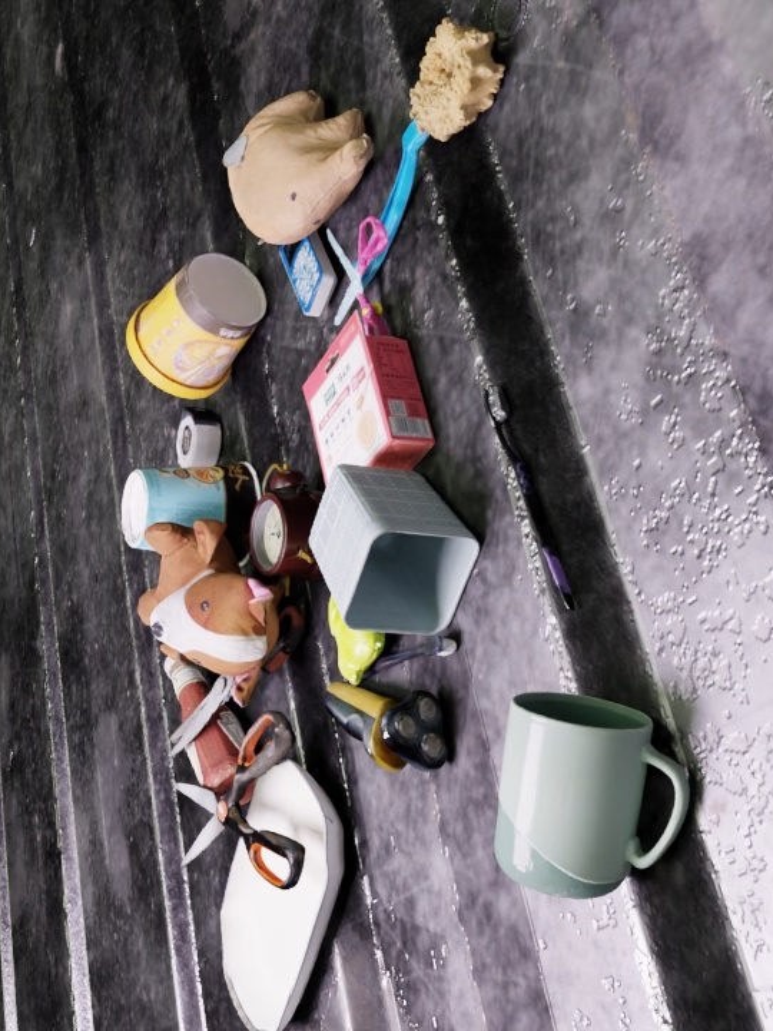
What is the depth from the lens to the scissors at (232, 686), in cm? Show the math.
Edges: (301, 601), (171, 755)
Real span across the line of sight ≈ 19.6 cm
Span in the image = √((301 - 171)² + (755 - 601)²) = 202 px
Focal length ≈ 1310 px
Distance = focal length × real span / span in the image = 1310 × 19.6 / 202 = 127.1 cm
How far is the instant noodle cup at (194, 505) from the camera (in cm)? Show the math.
Edges: (120, 501), (261, 494)
Real span across the line of sight ≈ 14.4 cm
Span in the image = √((261 - 120)² + (501 - 494)²) = 141 px
Distance = focal length × real span / span in the image = 1310 × 14.4 / 141 = 133.8 cm
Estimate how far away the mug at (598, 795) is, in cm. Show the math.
Edges: (590, 696), (590, 898)
Real span across the line of sight ≈ 12.1 cm
Span in the image = 898 - 696 = 202 px
Distance = focal length × real span / span in the image = 1310 × 12.1 / 202 = 78.5 cm
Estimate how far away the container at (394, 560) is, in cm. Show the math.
Edges: (308, 543), (479, 543)
Real span across the line of sight ≈ 13.0 cm
Span in the image = 479 - 308 = 171 px
Distance = focal length × real span / span in the image = 1310 × 13.0 / 171 = 99.6 cm
